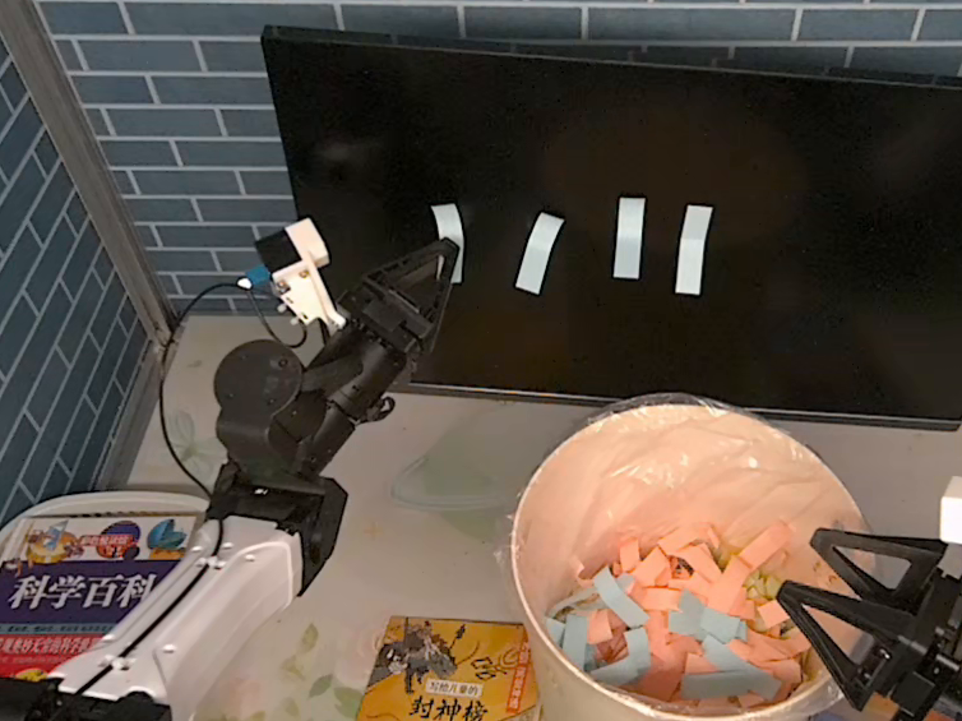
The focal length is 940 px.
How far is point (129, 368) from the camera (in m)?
1.202
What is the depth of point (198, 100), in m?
1.017
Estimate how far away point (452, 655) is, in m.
0.915
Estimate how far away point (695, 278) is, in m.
0.759
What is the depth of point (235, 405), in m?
0.593
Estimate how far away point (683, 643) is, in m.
0.806
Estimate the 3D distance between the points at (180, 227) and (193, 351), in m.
0.161
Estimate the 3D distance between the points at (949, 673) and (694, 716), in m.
0.164
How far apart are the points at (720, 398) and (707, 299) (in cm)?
8.1
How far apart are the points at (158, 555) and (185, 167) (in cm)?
47.3
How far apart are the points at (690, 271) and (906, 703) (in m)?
0.371
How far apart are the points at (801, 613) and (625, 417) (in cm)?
24.6
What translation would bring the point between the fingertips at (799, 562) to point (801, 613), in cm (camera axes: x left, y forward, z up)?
0.6, -3.1, -2.5
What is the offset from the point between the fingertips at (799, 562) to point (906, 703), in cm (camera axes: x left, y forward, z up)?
-4.6, -5.8, -6.9
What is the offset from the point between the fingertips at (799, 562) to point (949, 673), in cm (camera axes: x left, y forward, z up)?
-6.1, -8.0, -4.5
